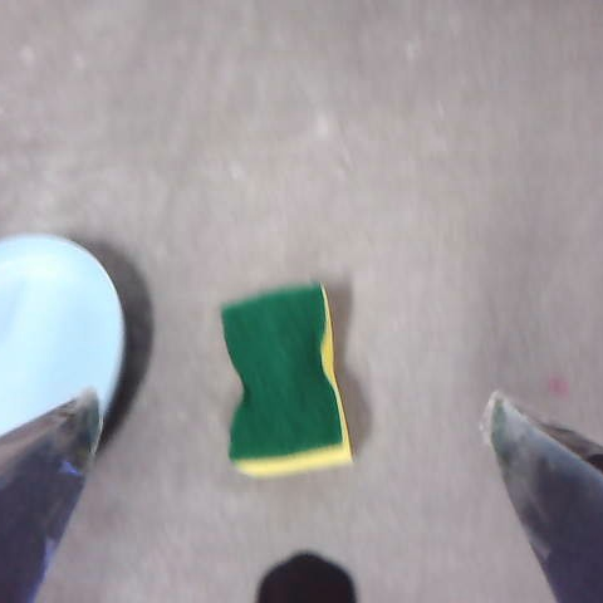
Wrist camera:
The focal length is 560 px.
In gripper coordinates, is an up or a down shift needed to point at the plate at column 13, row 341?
Down
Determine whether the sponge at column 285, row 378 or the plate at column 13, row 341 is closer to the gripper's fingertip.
The sponge
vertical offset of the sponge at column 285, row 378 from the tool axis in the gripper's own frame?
Down by 0.087 m
